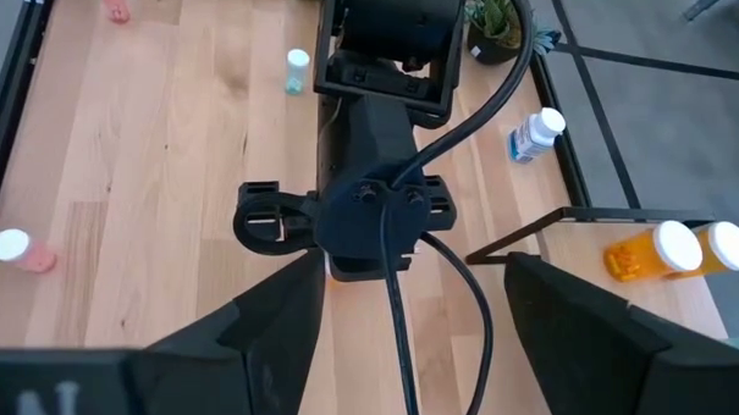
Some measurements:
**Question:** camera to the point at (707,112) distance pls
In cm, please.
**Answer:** Maybe 235 cm.

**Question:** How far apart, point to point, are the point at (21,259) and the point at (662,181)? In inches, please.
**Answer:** approx 97 in

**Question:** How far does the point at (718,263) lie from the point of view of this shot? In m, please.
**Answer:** About 0.35 m from the camera.

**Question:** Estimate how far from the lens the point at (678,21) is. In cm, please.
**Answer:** The point at (678,21) sits about 269 cm away.

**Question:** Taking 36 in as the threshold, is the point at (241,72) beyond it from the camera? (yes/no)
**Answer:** No.

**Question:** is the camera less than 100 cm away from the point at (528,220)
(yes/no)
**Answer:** Yes.

